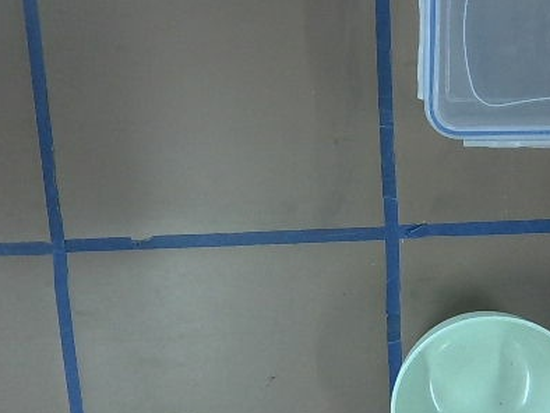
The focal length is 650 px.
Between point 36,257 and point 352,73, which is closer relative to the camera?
point 352,73

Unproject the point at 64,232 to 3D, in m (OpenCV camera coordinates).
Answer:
(-0.153, 0.019, 0.496)

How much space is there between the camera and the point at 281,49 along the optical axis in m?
0.450

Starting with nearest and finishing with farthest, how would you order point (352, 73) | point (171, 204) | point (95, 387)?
point (352, 73) → point (171, 204) → point (95, 387)

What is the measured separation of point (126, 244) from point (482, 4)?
0.979 ft

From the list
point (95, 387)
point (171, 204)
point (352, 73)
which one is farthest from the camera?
point (95, 387)

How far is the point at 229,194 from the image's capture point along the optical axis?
0.474 metres

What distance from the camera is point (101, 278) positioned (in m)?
0.499

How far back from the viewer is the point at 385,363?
483 mm

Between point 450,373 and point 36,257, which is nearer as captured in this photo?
point 450,373

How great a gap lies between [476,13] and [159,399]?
1.187 ft

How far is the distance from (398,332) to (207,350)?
14.4 centimetres

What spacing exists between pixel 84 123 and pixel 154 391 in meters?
0.208

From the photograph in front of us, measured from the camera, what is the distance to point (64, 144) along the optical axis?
1.587ft

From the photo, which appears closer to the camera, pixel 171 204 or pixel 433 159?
pixel 433 159

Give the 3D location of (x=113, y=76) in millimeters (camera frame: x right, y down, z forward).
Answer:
(-112, -92, 470)

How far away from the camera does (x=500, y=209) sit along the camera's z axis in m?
0.451

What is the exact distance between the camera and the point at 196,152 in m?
0.472

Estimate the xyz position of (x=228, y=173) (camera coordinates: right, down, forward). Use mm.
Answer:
(-33, -24, 472)

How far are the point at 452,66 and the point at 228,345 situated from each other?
0.265 metres

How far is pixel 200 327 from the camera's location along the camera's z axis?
1.629 ft

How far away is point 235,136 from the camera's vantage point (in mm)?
466
